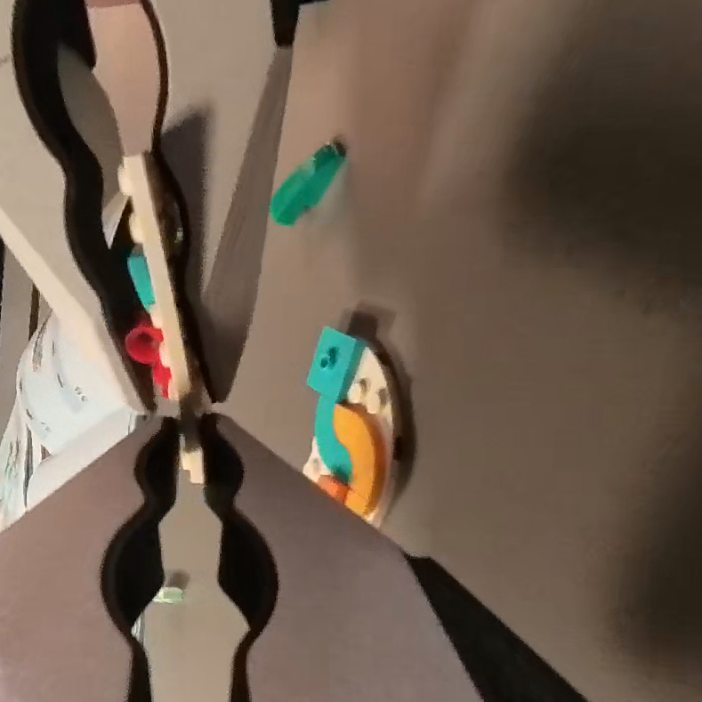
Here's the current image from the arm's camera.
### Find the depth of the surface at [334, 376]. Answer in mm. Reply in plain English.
The depth at the surface at [334, 376] is 187 mm.

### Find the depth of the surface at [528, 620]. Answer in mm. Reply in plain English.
The depth at the surface at [528, 620] is 133 mm.

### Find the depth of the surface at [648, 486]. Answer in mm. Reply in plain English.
The depth at the surface at [648, 486] is 124 mm.

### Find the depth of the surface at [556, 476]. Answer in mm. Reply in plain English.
The depth at the surface at [556, 476] is 137 mm.

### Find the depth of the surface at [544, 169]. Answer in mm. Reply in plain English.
The depth at the surface at [544, 169] is 157 mm.

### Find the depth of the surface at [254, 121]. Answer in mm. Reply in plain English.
The depth at the surface at [254, 121] is 133 mm.

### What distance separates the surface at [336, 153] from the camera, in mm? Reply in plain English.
The distance between the lens and the surface at [336, 153] is 214 mm.

